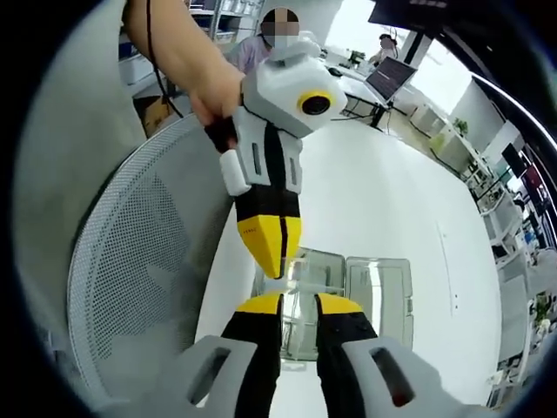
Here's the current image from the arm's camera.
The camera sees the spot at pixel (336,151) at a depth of 50.3 cm.
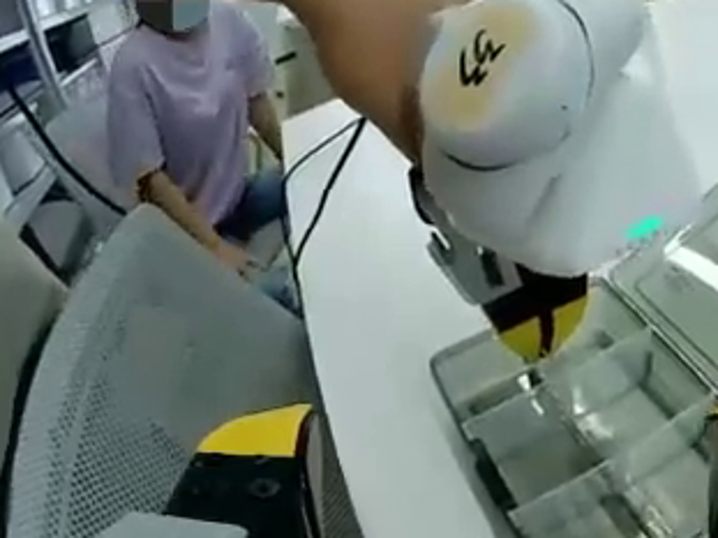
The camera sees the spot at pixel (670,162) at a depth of 9.7 cm.
